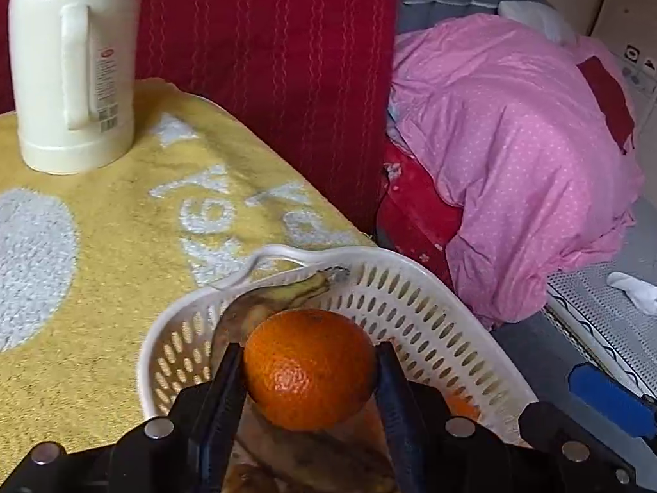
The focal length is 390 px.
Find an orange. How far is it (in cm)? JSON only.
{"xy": [307, 362], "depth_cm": 9.9}
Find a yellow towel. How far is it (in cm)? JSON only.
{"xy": [23, 295], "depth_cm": 21.3}
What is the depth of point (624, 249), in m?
1.103
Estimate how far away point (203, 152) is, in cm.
37.0
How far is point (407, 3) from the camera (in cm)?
119.3
